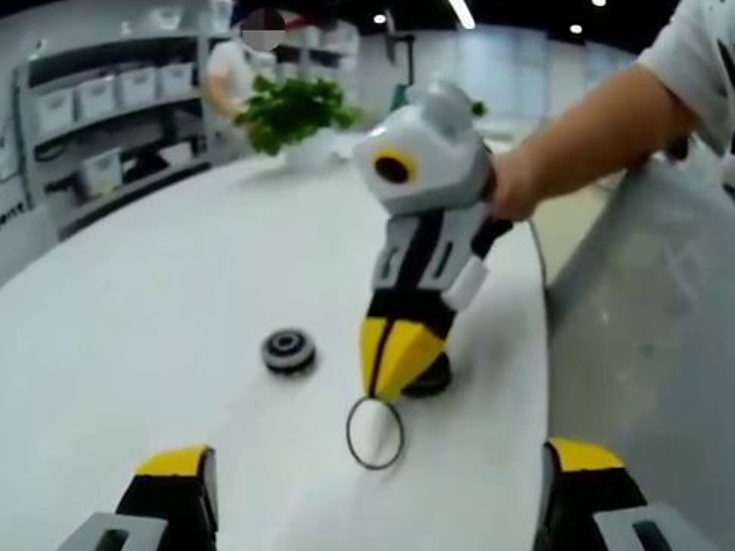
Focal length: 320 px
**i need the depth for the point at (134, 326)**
roughly 0.293 m

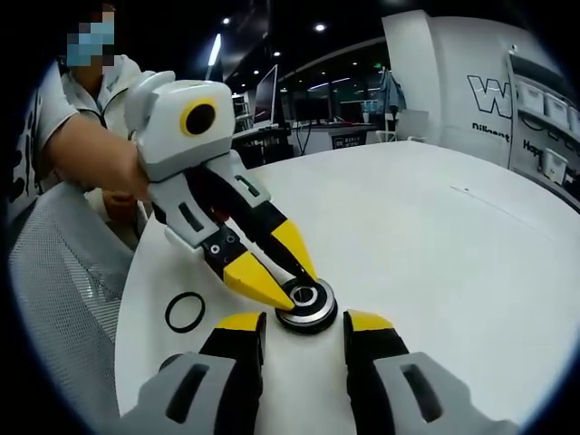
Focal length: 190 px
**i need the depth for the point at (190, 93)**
roughly 0.085 m

